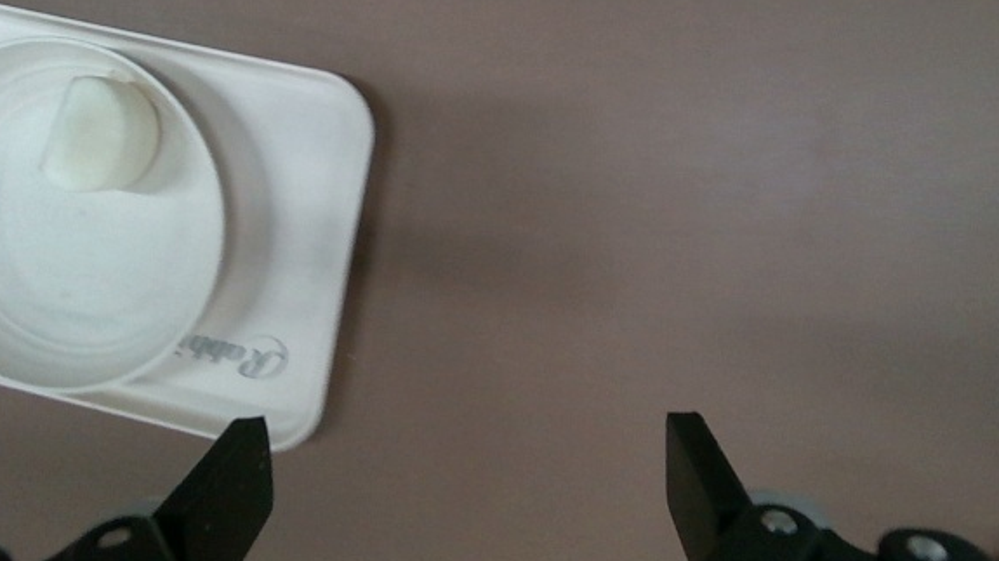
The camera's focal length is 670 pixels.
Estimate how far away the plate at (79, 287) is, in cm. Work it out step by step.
Actual size ≈ 20.3 cm
Edge pixels: (88, 44), (88, 389)
Size in the image = 389 − 44 = 345 px
Depth = focal length × actual size / size in the image = 670 × 20.3 / 345 = 39.4 cm
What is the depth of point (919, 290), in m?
0.35
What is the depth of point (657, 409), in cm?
37.1
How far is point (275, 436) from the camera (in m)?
0.39
